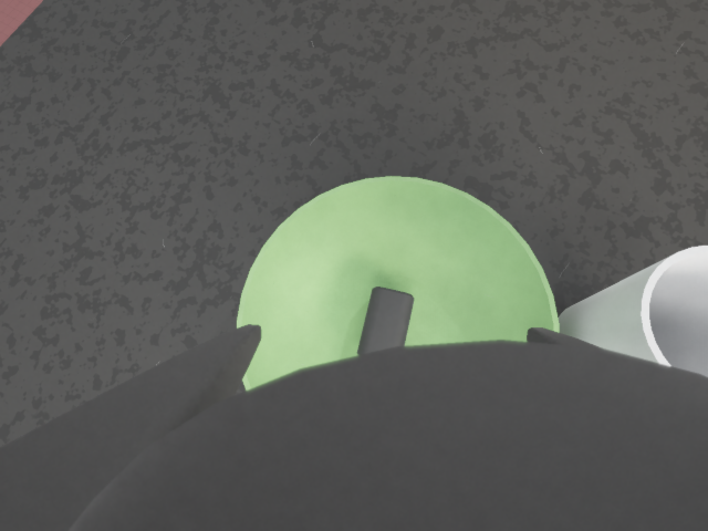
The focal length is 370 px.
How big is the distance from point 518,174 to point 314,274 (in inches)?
6.71

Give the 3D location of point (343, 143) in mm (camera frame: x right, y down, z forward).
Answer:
(-8, -98, 296)

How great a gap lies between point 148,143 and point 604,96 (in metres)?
0.370

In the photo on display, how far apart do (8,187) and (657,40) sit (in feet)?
1.796

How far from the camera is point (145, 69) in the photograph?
329mm

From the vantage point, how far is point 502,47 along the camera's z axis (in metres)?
0.306

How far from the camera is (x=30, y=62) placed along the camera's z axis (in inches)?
13.43

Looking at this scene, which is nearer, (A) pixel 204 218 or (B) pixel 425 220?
(B) pixel 425 220

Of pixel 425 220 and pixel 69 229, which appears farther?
pixel 69 229

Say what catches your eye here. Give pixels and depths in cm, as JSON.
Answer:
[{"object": "cup", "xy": [669, 313], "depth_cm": 20.5}, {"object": "bowl", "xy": [394, 250], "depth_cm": 26.3}, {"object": "charger", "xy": [385, 320], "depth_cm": 23.1}]

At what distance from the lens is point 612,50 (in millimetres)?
297

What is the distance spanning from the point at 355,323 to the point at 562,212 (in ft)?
0.559

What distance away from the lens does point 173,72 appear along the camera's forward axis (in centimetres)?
32.6

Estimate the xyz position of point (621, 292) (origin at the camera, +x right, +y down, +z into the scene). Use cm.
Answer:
(12.6, 1.3, 17.3)

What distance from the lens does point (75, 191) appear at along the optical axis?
304mm

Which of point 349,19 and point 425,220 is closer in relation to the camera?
point 425,220

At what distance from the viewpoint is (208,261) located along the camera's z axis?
28.0 cm

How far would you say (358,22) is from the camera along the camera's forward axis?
0.323 meters
